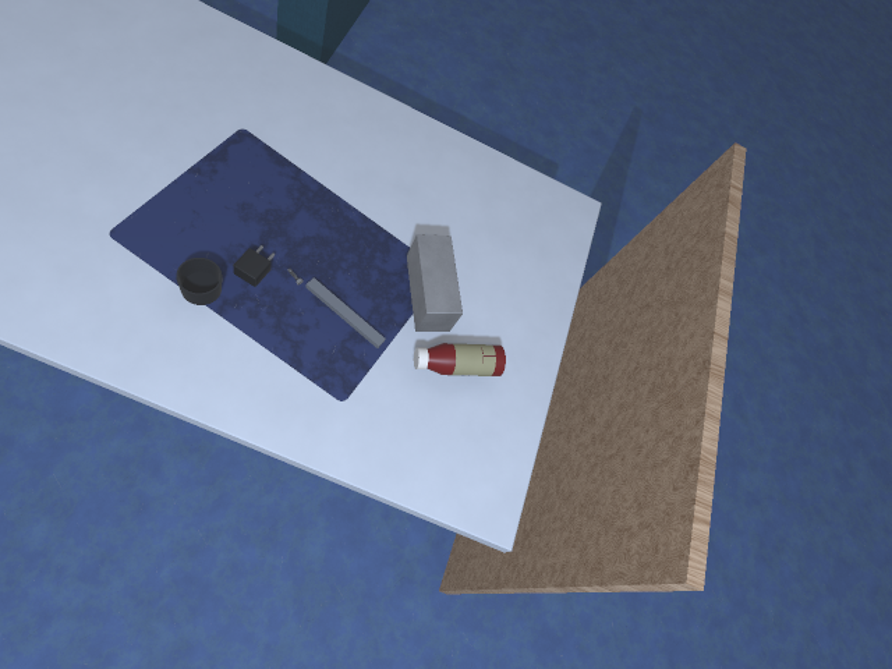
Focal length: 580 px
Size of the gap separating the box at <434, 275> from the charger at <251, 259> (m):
0.19
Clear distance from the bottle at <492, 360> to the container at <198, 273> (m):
0.27
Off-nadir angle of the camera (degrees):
29
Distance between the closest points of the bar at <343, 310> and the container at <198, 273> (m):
0.11
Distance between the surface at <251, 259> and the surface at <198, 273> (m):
0.07
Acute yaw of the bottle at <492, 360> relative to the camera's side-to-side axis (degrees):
5
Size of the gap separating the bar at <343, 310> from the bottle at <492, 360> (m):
0.04
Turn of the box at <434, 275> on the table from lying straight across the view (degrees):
82
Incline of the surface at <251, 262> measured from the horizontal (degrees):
0
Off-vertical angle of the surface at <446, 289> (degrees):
90
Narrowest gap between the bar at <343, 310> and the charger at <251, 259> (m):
0.05
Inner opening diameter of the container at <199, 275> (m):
0.05
